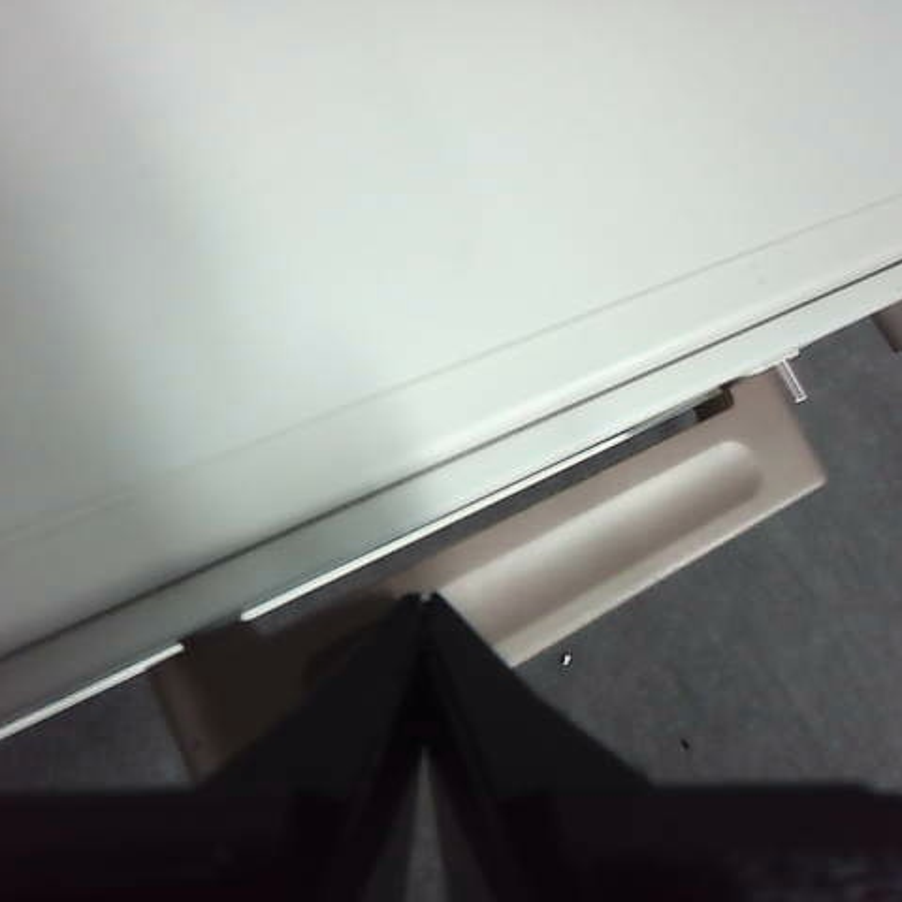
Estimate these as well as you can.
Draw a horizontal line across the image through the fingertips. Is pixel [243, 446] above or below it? Above.
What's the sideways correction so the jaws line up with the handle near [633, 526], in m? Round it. Right: 0.04 m.
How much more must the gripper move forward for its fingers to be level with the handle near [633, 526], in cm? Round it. Approximately 3 cm.
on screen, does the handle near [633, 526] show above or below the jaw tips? Above.
